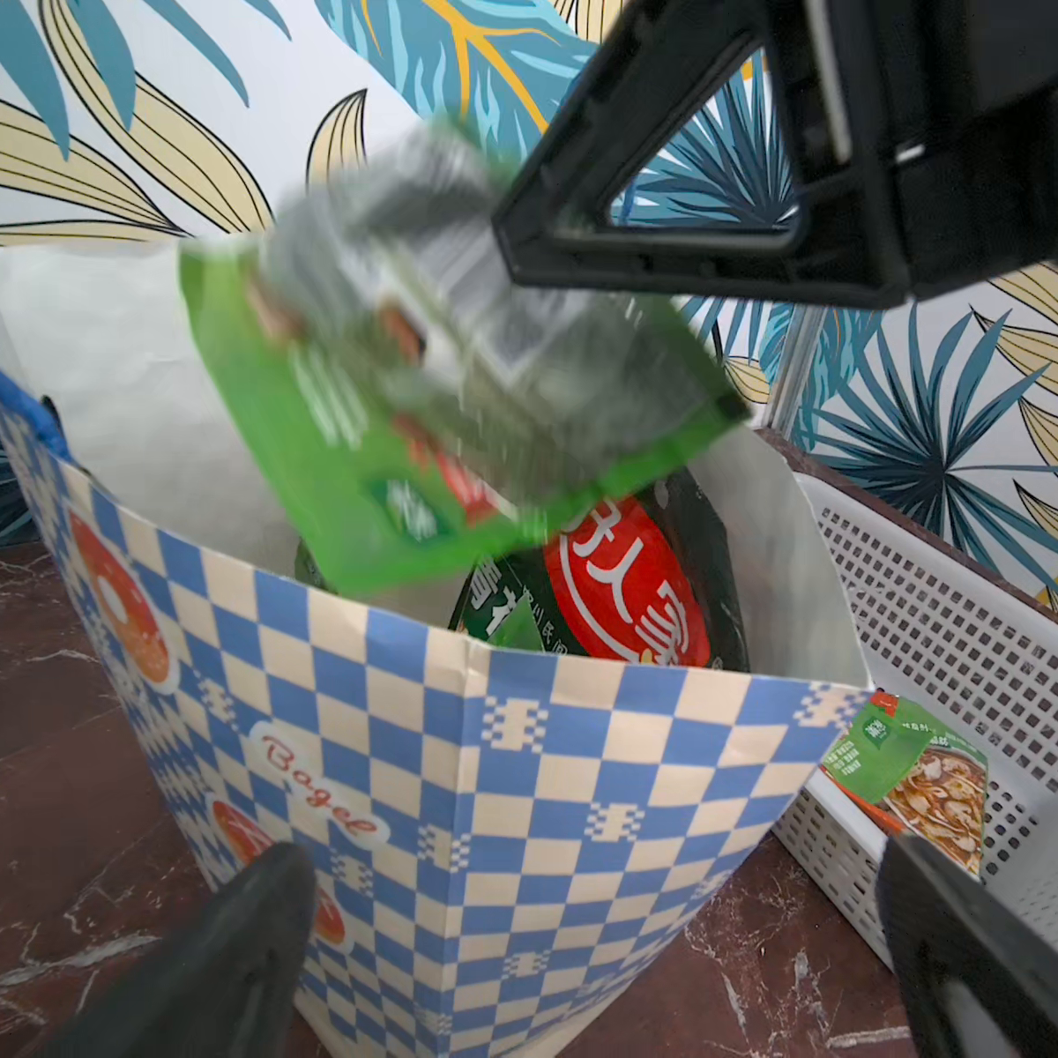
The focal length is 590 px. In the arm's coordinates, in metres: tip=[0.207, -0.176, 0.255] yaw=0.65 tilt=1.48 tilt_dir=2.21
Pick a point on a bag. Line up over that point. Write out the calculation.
Bag: pixel (483, 777)
Where the gripper would land: below the image
Gap right in the image: about -0.021 m
Gap up in the image: about 0.021 m
Image right, in the arm's axes = (cos(yaw), sin(yaw)) = (cos(0.65), sin(0.65)) = (0.796, 0.605)
Image up, in the arm's axes = (-sin(yaw), cos(yaw)) = (-0.605, 0.796)
Move = gap right * image right + gap up * image up = -0.021 * (0.796, 0.605) + 0.021 * (-0.605, 0.796) = (-0.029, 0.004) m
Goal = tip + move = (0.207, -0.176) + (-0.029, 0.004) = (0.178, -0.172) m
Distance to move = sqrt((-0.029)^2 + 0.004^2) = 0.029 m
Lined up before moving (within 0.02 m)? 0.029 >= 0.02, so no
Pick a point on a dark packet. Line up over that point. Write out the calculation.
Dark packet: pixel (630, 595)
Where the gripper would land: below the image
Gap right in the image: about 0.019 m
Gap up in the image: about 0.115 m
Image right, in the arm's axes = (cos(yaw), sin(yaw)) = (cos(0.65), sin(0.65)) = (0.796, 0.605)
Image up, in the arm's axes = (-sin(yaw), cos(yaw)) = (-0.605, 0.796)
Move = gap right * image right + gap up * image up = 0.019 * (0.796, 0.605) + 0.115 * (-0.605, 0.796) = (-0.054, 0.103) m
Goal = tip + move = (0.207, -0.176) + (-0.054, 0.103) = (0.153, -0.073) m
Distance to move = sqrt((-0.054)^2 + 0.103^2) = 0.116 m
Lined up before moving (within 0.02 m)? 0.116 >= 0.02, so no
